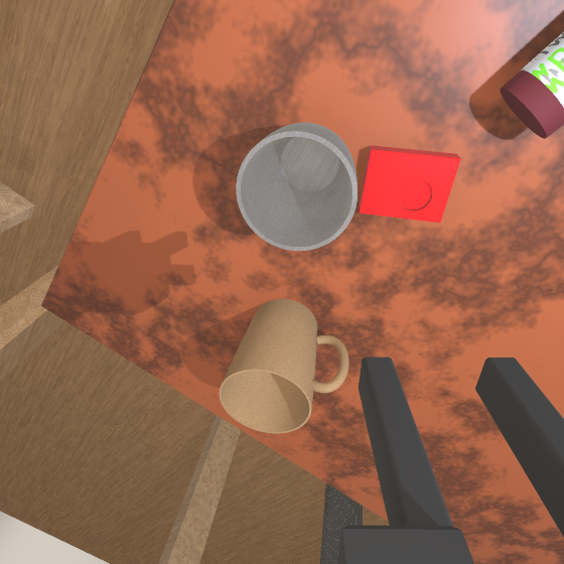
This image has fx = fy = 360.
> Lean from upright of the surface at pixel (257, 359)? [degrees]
2 degrees.
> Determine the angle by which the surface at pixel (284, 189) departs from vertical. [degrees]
18 degrees.
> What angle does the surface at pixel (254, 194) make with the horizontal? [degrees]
87 degrees.
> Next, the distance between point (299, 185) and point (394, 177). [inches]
3.4 in.
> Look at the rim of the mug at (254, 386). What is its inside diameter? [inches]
3.4 in.
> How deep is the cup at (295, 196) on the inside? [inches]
3.6 in.
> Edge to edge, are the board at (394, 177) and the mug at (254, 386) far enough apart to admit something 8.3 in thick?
No.
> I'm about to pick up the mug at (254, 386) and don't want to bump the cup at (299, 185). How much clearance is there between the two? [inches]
4.4 in.
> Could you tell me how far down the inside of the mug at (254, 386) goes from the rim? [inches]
4.5 in.
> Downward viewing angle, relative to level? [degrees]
56 degrees.
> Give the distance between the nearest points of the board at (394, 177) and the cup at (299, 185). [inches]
0.7 in.
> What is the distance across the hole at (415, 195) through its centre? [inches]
1.1 in.
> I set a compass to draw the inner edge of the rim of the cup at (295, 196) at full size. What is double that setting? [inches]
3.2 in.
